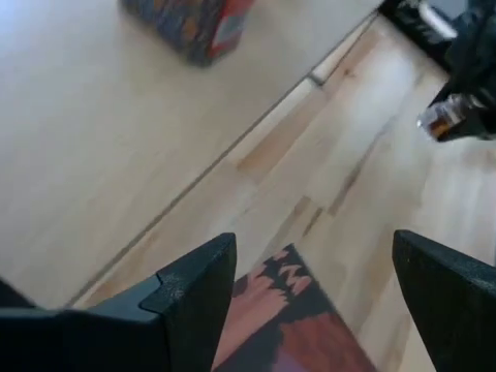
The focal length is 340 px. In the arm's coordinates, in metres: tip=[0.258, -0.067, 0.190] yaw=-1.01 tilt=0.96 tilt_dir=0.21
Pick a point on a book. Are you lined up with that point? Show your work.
Book: pixel (288, 320)
Going straight down, the gripper lands at: (249, 285)
Gap right in the image ≈ 0.091 m
Gap up in the image ≈ 0.009 m (measured parallel to the ground, though from here the point appears below the landing spot)
Image right, in the arm's axes = (cos(yaw), sin(yaw)) = (cos(-1.01), sin(-1.01)) = (0.532, -0.847)
Image up, in the arm's axes = (-sin(yaw), cos(yaw)) = (0.847, 0.532)
Move = gap right × image right + gap up × image up = 0.091 × (0.532, -0.847) + 0.009 × (0.847, 0.532) = (0.056, -0.072) m
Target = tip + move = (0.258, -0.067) + (0.056, -0.072) = (0.314, -0.139) m
Distance to move = √(0.056² + (-0.072)²) = 0.091 m
Lined up (within 0.02 m)? 0.091 ≥ 0.02, so no
